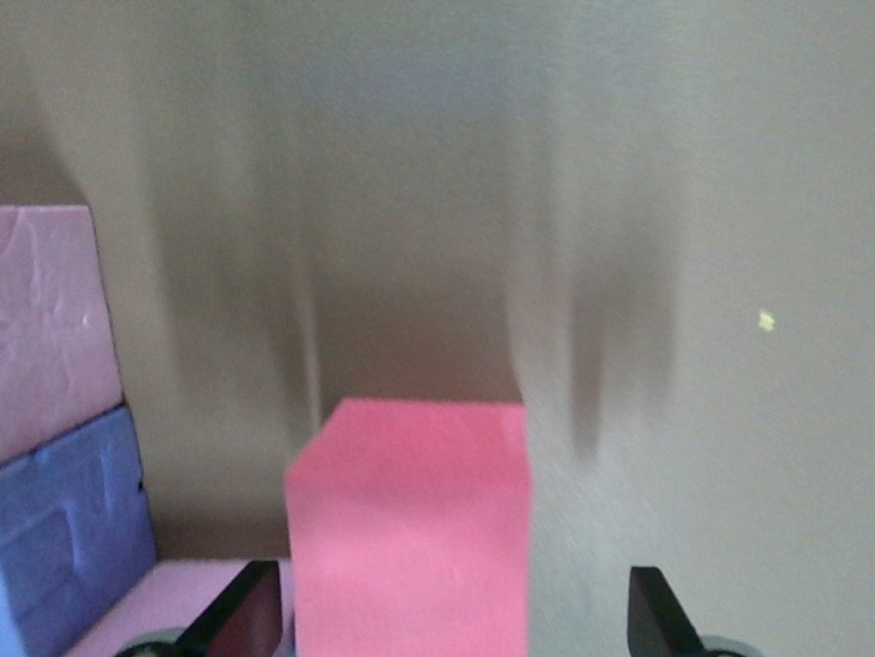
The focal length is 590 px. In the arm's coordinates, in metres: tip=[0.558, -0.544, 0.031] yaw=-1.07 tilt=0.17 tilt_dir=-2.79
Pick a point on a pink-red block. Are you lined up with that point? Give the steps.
Pink-red block: at (410, 543)
Going straight down, the gripper lands at: (456, 597)
Offset right in the picture ≈ -0.008 m
Offset up in the picture ≈ 0.032 m
Picture right, in the arm's axes = (cos(yaw), sin(yaw)) = (cos(-1.07), sin(-1.07)) = (0.480, -0.877)
Picture up, in the arm's axes = (-sin(yaw), cos(yaw)) = (0.877, 0.480)
Move = offset right × picture right + offset up × picture up = -0.008 × (0.480, -0.877) + 0.032 × (0.877, 0.480) = (0.024, 0.022) m
New position = tip + move = (0.558, -0.544) + (0.024, 0.022) = (0.582, -0.522) m
Length of the move = √(0.024² + 0.022²) = 0.033 m
Lined up (within 0.02 m)? 0.033 ≥ 0.02, so no
